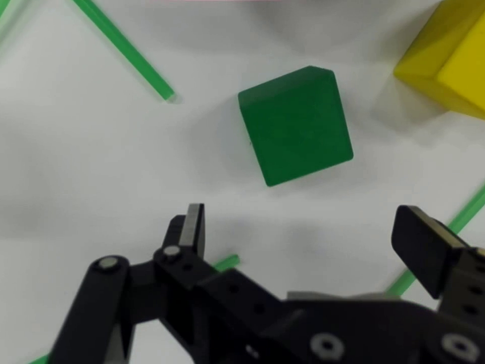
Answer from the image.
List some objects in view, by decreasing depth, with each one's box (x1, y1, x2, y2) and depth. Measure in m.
green straw: [30, 254, 240, 364]; 0.268 m
green straw: [73, 0, 175, 100]; 0.216 m
green cube: [238, 66, 354, 187]; 0.178 m

